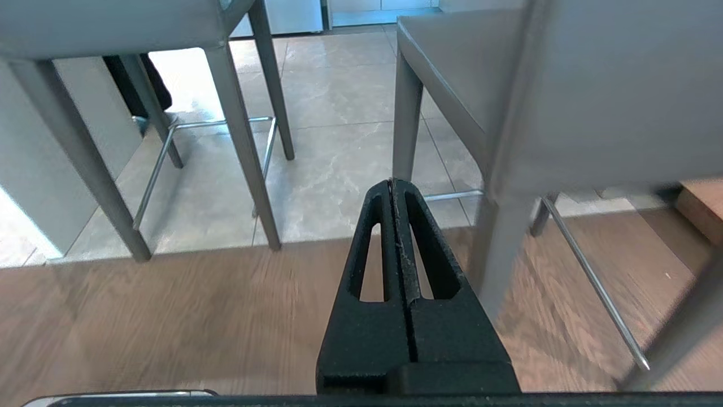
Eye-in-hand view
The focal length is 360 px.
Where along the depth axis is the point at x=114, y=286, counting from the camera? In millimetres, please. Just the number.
890
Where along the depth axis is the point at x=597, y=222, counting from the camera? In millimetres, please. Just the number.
992
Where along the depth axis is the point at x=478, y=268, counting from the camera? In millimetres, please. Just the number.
379
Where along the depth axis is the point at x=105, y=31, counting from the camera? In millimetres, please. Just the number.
577
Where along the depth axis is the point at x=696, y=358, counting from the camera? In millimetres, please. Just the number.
719
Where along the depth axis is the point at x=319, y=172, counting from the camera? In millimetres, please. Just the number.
1206
